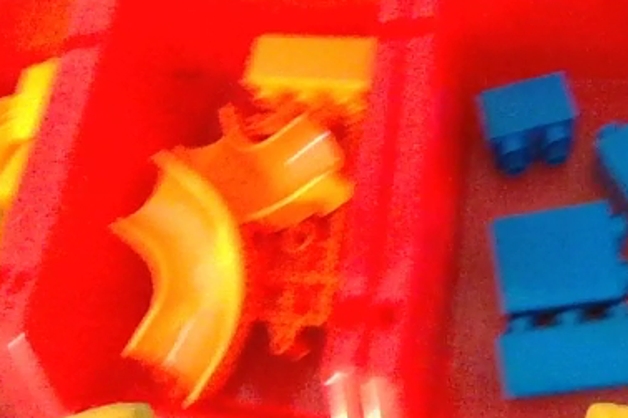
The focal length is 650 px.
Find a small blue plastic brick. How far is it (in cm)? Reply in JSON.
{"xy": [529, 115], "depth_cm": 23.0}
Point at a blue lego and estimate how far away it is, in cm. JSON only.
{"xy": [610, 350], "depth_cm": 19.7}
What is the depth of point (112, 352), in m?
0.24
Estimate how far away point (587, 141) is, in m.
0.25
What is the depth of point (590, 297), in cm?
20.2
